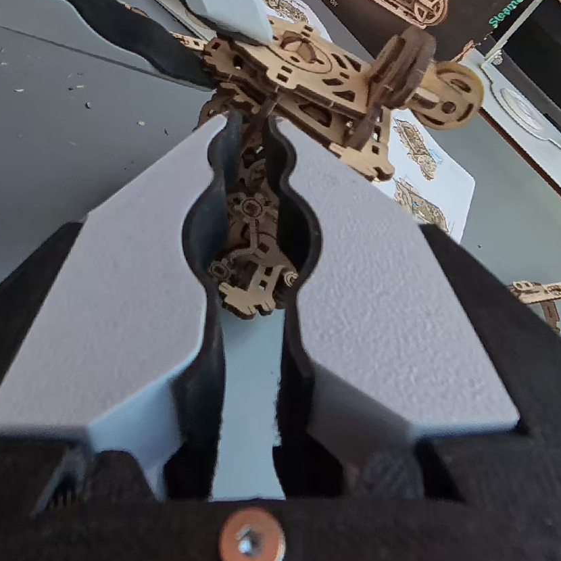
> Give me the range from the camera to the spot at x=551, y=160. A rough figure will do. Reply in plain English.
The spot at x=551, y=160 sits about 56 cm away.
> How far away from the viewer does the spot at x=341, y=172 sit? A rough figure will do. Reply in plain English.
Depth: 11 cm.
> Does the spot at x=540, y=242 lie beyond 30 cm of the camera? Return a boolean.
true
